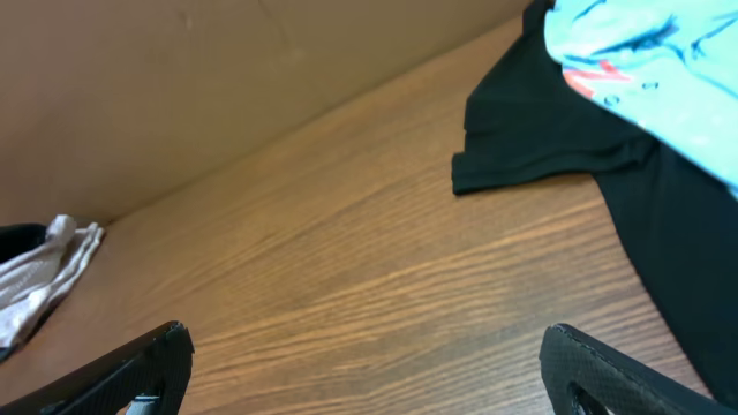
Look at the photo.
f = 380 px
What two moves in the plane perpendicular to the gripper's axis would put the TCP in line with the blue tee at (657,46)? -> The gripper should go 9.9 inches right and 2.5 inches up.
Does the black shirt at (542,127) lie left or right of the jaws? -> I'd say right.
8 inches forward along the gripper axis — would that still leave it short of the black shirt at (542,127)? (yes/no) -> Yes
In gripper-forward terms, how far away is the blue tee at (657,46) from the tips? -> Looks like 11.1 inches.
